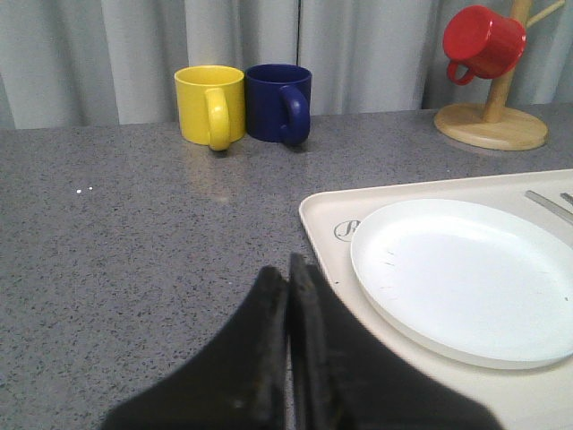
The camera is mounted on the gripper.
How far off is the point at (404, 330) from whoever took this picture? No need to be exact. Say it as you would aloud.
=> Three hundred five millimetres
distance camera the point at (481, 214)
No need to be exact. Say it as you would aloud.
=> Four hundred thirteen millimetres
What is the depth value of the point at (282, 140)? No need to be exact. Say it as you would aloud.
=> Five hundred seventy-three millimetres
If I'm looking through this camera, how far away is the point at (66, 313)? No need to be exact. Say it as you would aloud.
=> Three hundred twenty-two millimetres
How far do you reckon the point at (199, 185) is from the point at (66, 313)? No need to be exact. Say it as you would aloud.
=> One hundred ninety-nine millimetres
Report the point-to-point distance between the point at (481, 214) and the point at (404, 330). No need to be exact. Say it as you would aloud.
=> One hundred sixty-five millimetres
